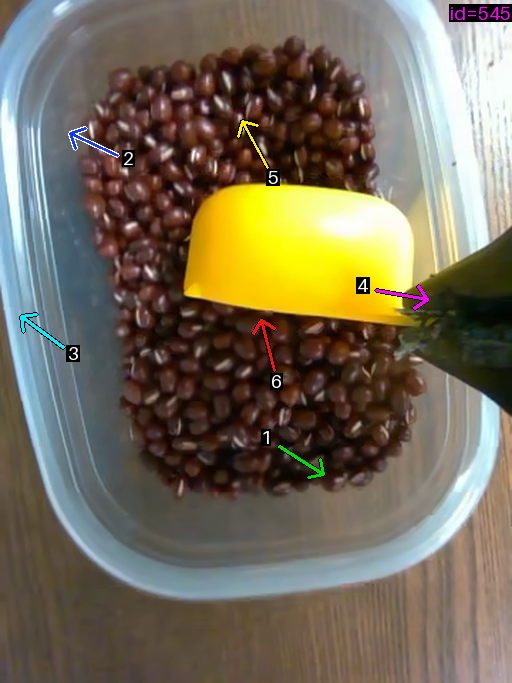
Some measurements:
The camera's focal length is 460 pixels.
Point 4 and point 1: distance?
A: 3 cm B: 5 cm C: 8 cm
C

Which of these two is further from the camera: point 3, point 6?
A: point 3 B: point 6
B

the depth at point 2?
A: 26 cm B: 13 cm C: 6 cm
B

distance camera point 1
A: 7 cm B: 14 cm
B

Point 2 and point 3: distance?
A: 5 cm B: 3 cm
A

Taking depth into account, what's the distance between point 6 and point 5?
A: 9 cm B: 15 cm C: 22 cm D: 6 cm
D

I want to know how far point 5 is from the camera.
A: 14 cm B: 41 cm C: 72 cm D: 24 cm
A

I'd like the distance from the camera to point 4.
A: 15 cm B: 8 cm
B

